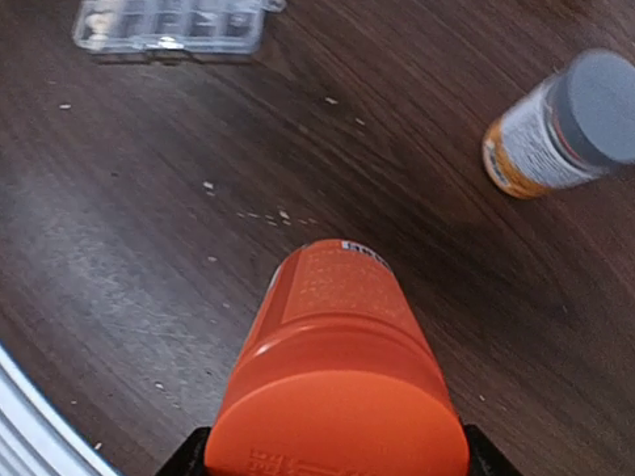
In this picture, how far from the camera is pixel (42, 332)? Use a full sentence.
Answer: Looking through the camera, pixel (42, 332) is about 10.0 in away.
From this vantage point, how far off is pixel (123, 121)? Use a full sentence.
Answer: Seen from the camera, pixel (123, 121) lies at a depth of 10.3 in.
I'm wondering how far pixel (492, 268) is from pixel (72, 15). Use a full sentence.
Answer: The distance of pixel (72, 15) from pixel (492, 268) is about 13.5 in.
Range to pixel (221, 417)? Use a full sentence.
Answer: Measured from the camera, pixel (221, 417) is 2.9 in away.
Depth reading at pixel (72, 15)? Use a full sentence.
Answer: Seen from the camera, pixel (72, 15) lies at a depth of 10.5 in.
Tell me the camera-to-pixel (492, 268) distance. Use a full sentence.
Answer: Pixel (492, 268) sits 10.2 in from the camera.
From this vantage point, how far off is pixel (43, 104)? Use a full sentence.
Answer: The depth of pixel (43, 104) is 10.3 in.
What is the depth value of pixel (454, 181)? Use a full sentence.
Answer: Looking through the camera, pixel (454, 181) is about 10.3 in away.
